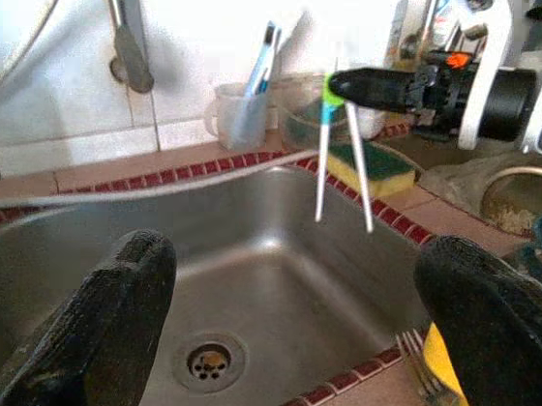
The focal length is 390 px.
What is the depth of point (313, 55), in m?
0.58
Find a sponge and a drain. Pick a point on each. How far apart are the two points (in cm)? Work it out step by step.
Sponge: at (389, 174), depth ≈ 44.3 cm
Drain: at (209, 362), depth ≈ 44.8 cm
Offset across the image ≈ 29.7 cm
Depth offset = 44.8 − 44.3 = 0.5 cm
Total distance = √(offset across the image² + depth offset²) = √(29.7² + 0.5²) = 29.7 cm
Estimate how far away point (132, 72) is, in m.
0.40
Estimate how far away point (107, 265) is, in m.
0.08
